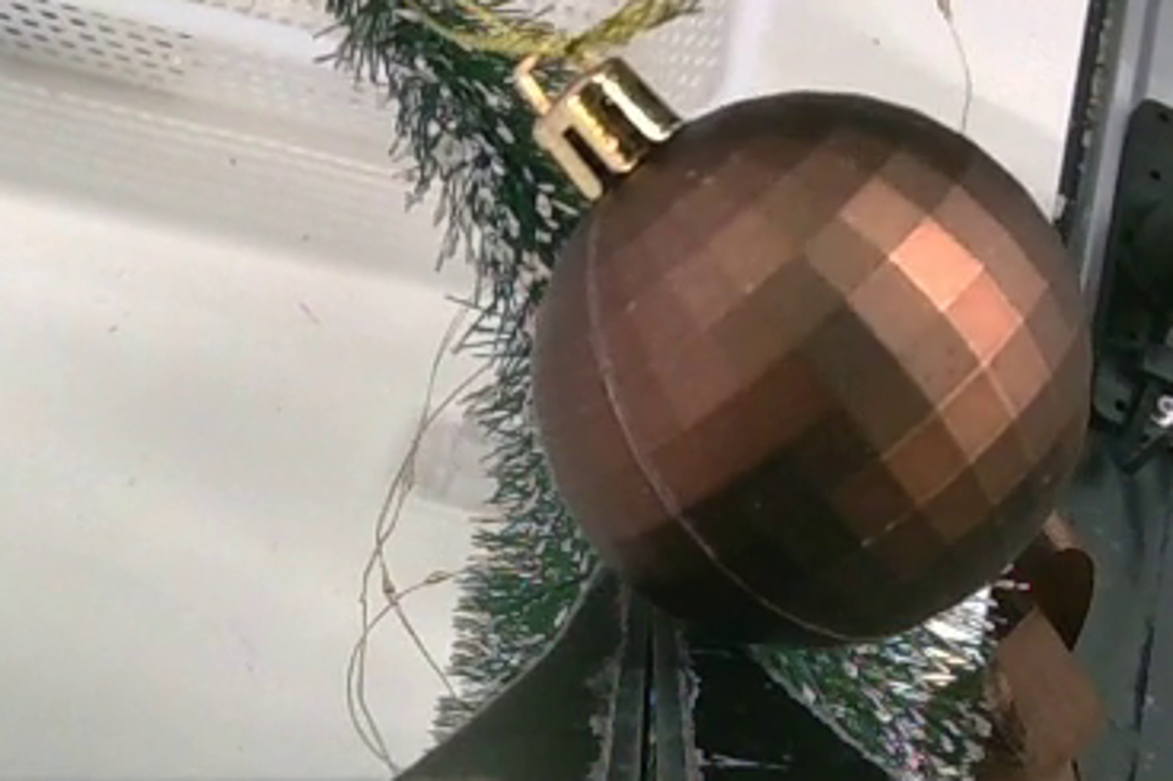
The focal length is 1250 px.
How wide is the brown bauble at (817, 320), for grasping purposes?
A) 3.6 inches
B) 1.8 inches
B) 1.8 inches

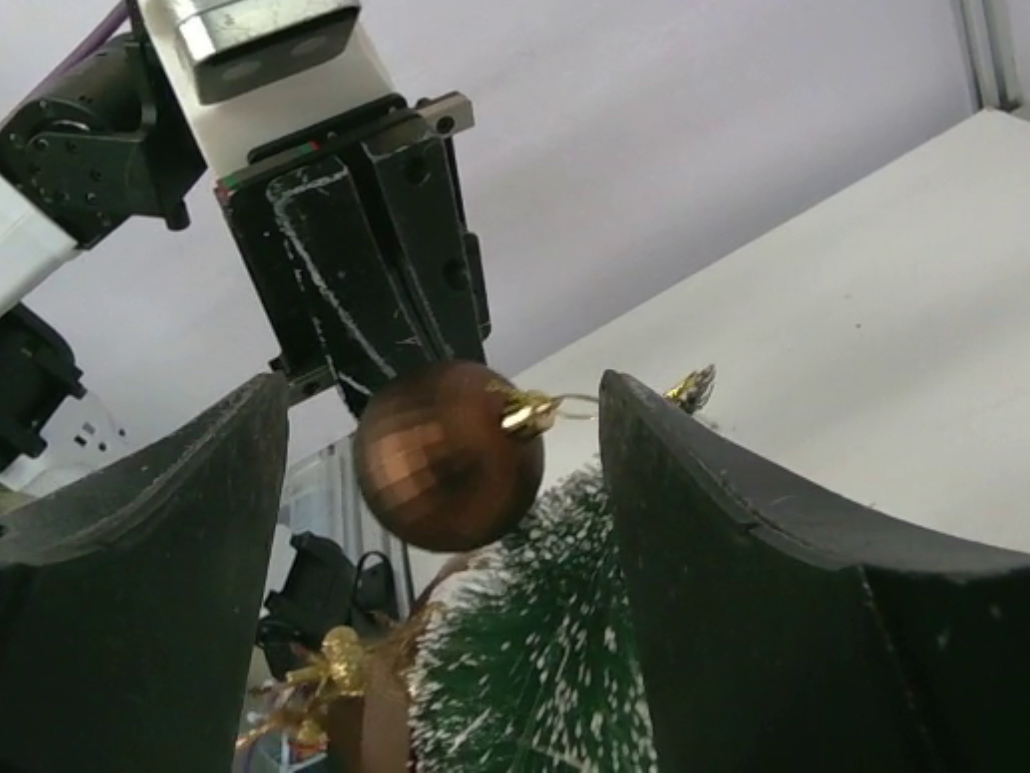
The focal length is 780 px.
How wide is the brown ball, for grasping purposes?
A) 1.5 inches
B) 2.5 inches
A) 1.5 inches

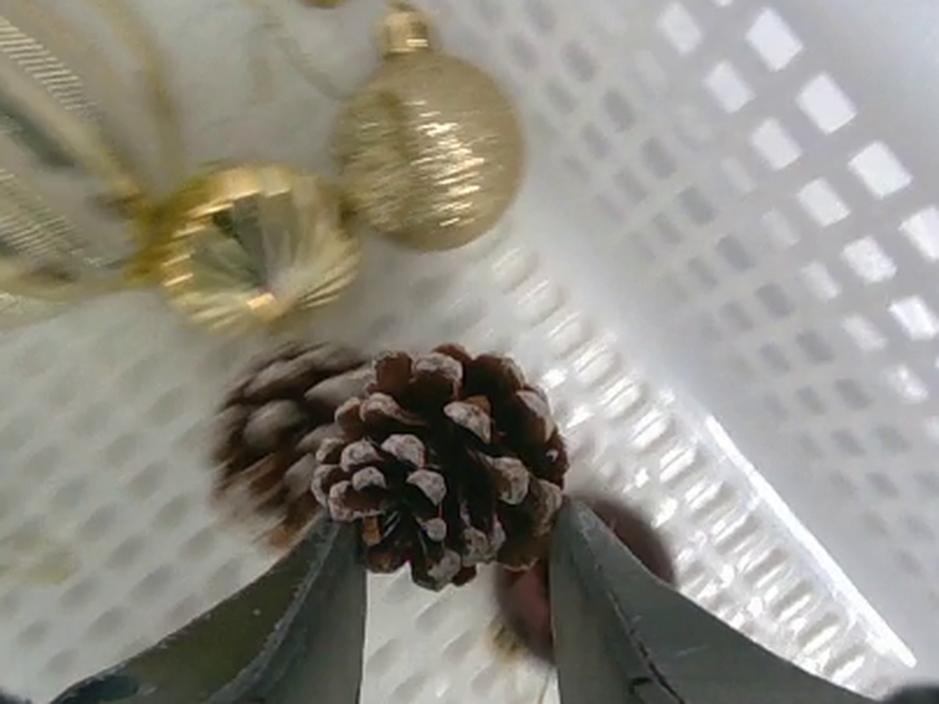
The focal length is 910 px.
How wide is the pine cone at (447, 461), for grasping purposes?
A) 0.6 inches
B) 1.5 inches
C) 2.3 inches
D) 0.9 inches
B) 1.5 inches

